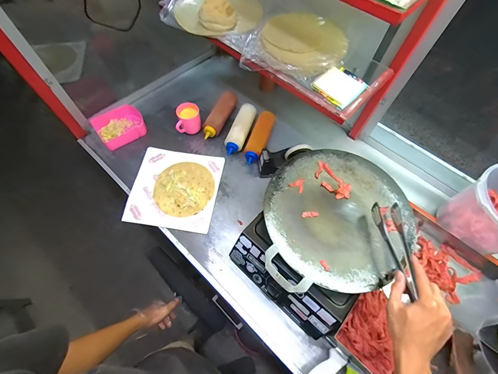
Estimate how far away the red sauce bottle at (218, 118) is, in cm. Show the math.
Endpoints: (233, 92), (204, 139)
True size ≈ 18.8 cm
Apparent size = √((233 - 204)² + (139 - 92)²) = 55 px
Focal length ≈ 240 px
Distance from the camera = focal length · true size / apparent size = 240 · 18.8 / 55 = 82.0 cm
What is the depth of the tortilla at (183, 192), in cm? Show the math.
Endpoints: (153, 189), (215, 189)
True size ≈ 18.5 cm
Apparent size = 215 - 153 = 62 px
Distance from the camera = focal length · true size / apparent size = 240 · 18.5 / 62 = 71.6 cm
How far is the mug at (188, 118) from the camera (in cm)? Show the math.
Endpoints: (188, 102), (188, 134)
True size ≈ 10.8 cm
Apparent size = 134 - 102 = 32 px
Distance from the camera = focal length · true size / apparent size = 240 · 10.8 / 32 = 81.0 cm
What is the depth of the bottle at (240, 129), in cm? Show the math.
Endpoints: (251, 104), (228, 155)
True size ≈ 18.8 cm
Apparent size = √((251 - 228)² + (155 - 104)²) = 56 px
Distance from the camera = focal length · true size / apparent size = 240 · 18.8 / 56 = 80.6 cm
